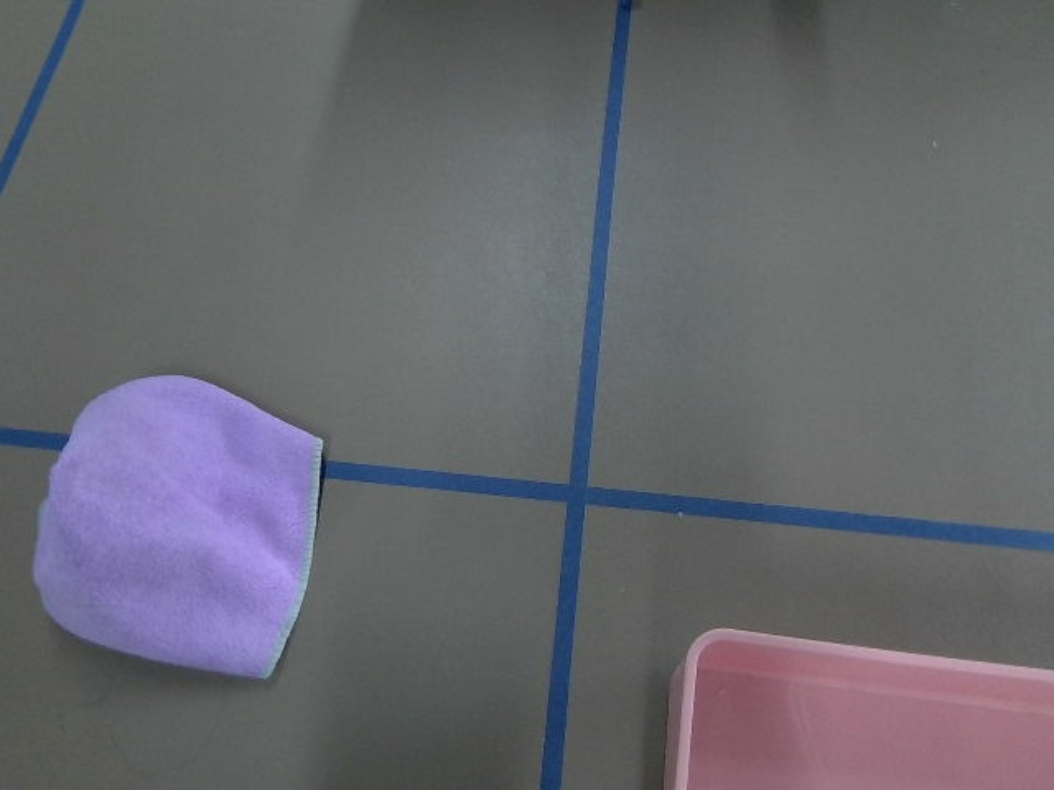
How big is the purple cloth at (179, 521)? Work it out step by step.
Physical size ≈ 14.6 cm
Opposite edges: (146, 655), (213, 385)
Size in pixels = √((213 - 146)² + (655 - 385)²) = 278 px
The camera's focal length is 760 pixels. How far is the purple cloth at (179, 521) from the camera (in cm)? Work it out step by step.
Distance = focal length · physical size / size in pixels = 760 · 14.6 / 278 = 39.9 cm
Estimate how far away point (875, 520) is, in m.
0.411
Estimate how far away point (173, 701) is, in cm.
39.0
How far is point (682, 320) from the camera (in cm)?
45.6
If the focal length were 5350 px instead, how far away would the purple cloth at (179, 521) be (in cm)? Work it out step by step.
Distance = focal length · physical size / size in pixels = 5350 · 14.6 / 278 = 281.0 cm
